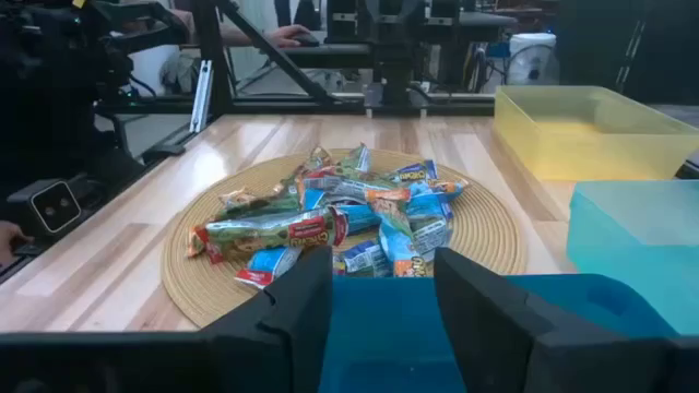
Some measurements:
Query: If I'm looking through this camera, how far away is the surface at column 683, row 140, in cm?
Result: 42.2cm.
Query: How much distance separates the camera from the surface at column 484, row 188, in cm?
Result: 44.2cm.
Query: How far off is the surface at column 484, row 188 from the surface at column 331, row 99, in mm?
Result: 415mm.
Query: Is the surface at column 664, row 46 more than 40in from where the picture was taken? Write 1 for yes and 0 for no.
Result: 1
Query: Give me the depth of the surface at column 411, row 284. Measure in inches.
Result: 8.7in.
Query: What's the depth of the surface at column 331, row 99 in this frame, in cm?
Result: 74.5cm.
